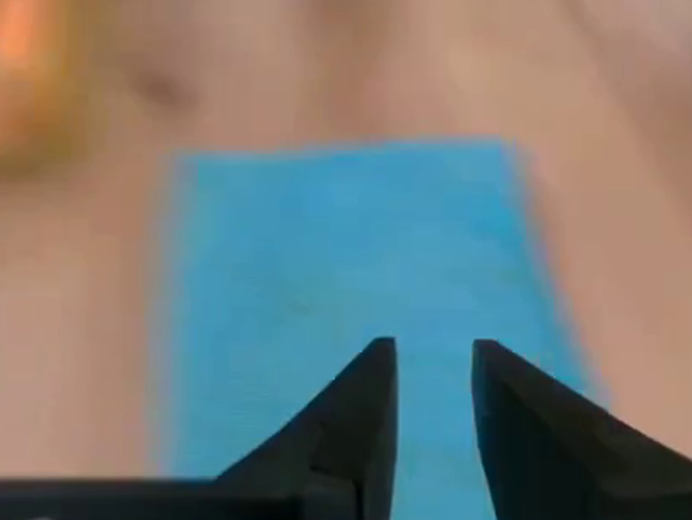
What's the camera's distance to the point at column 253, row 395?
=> 213mm
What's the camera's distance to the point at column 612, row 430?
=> 66mm
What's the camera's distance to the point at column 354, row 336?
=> 226mm
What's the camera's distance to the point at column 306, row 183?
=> 272mm
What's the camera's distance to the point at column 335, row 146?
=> 286mm
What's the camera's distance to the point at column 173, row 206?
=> 265mm
